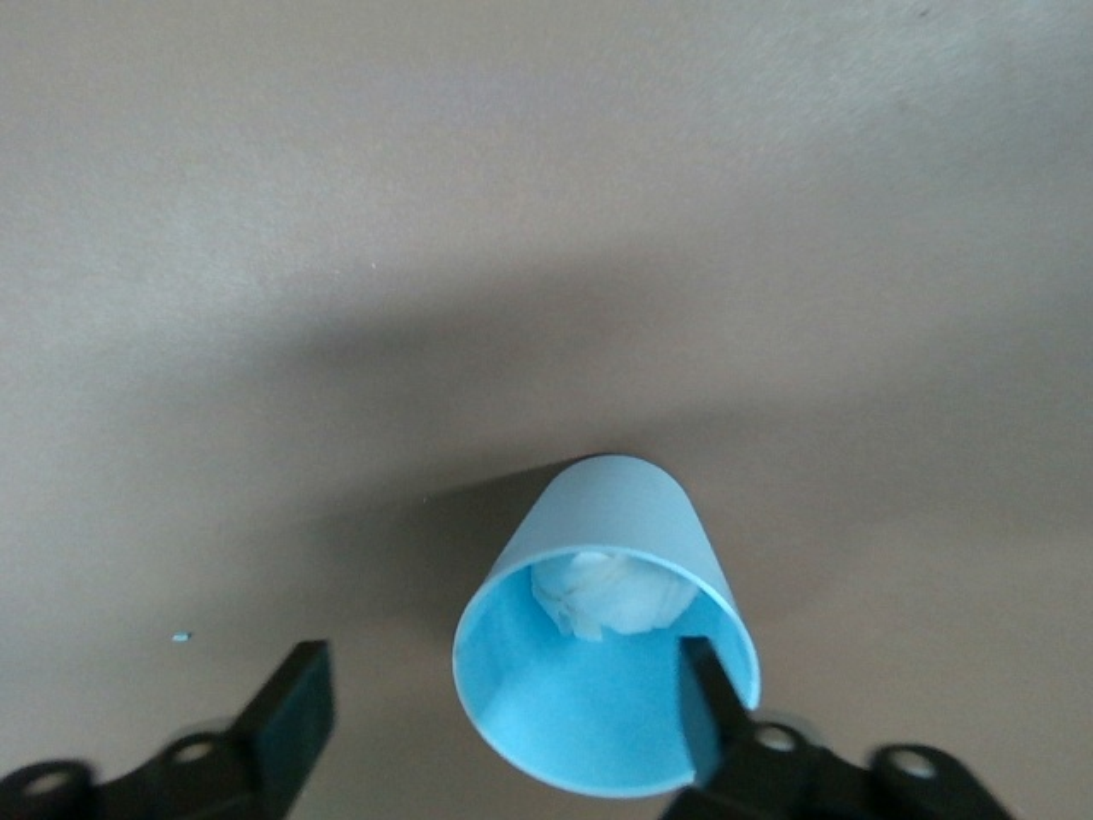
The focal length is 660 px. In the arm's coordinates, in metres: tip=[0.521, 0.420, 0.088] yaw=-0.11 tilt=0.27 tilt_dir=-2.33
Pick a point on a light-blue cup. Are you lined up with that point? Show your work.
Light-blue cup: pixel (583, 713)
Where the gripper would land: (554, 508)
Error right in the image ~ 0.018 m
Error up in the image ~ -0.031 m
Image right, in the arm's axes = (cos(yaw), sin(yaw)) = (cos(-0.11), sin(-0.11)) = (0.994, -0.110)
Image up, in the arm's axes = (-sin(yaw), cos(yaw)) = (0.110, 0.994)
Move = error right * image right + error up * image up = 0.018 * (0.994, -0.110) + (-0.031) * (0.110, 0.994) = (0.014, -0.033) m
Goal = tip + move = (0.521, 0.420) + (0.014, -0.033) = (0.535, 0.387) m
Length of the move = sqrt(0.014**2 + (-0.033)**2) = 0.036 m
Lined up (within 0.02 m)? 0.036 >= 0.02, so no
